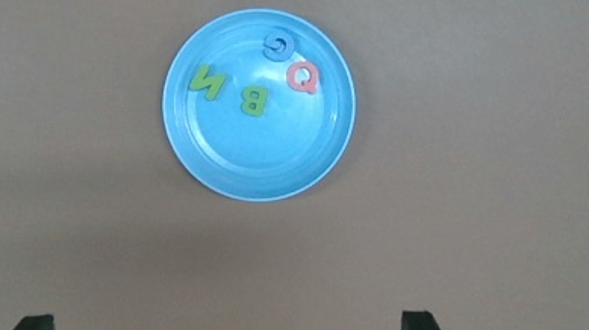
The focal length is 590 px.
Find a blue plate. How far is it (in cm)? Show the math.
Position in the image: (258, 96)
Edges: (164, 105), (355, 105)
Apparent span = 355 - 164 = 191 px
Physical span ~ 19.7 cm
Distance = focal length * physical span / apparent span = 590 * 19.7 / 191 = 60.9 cm
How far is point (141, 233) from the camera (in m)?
0.64
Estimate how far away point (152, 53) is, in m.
0.63
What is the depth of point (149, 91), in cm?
63.2
